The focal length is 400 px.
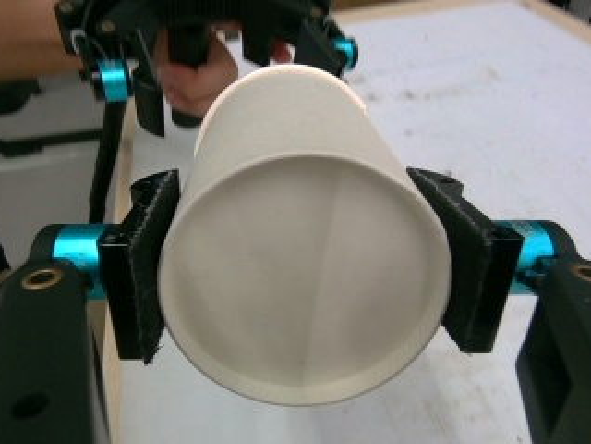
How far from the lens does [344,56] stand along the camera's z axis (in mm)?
179

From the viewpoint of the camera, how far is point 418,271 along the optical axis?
0.078 metres

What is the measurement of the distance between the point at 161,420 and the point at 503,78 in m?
0.440

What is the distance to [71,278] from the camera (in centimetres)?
6.5

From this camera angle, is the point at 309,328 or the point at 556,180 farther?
the point at 556,180

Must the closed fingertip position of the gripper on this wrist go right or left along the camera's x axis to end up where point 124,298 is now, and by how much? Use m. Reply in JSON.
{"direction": "left", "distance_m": 0.031}

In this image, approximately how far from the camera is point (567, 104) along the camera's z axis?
395mm

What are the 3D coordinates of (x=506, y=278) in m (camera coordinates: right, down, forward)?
(0.038, 0.010, 0.077)

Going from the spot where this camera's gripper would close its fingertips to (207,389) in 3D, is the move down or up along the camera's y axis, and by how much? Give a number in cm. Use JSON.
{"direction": "down", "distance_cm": 8.7}

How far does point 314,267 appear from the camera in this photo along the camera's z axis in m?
0.075

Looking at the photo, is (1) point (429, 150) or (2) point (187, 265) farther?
(1) point (429, 150)

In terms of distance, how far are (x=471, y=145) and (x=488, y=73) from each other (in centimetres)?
13.1

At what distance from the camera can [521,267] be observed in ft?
0.258

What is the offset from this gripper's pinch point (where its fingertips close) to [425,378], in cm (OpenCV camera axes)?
(7.1, 7.8, 11.2)

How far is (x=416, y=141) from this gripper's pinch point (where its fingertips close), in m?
0.282

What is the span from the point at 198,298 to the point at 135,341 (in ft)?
0.050

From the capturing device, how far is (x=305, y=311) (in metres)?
0.079

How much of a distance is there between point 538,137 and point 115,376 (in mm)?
378

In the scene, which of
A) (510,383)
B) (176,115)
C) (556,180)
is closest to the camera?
(510,383)

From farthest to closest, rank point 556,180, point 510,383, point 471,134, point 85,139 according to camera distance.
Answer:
point 85,139, point 471,134, point 556,180, point 510,383

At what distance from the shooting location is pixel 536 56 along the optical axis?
1.505ft

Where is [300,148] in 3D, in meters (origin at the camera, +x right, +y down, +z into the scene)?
(0.001, -0.012, 0.067)

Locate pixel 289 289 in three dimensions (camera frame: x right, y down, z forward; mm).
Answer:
(-1, 13, 77)

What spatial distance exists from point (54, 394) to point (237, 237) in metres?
0.037

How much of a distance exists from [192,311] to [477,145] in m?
0.340

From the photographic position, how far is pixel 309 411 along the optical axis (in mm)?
213

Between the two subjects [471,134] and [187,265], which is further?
[471,134]
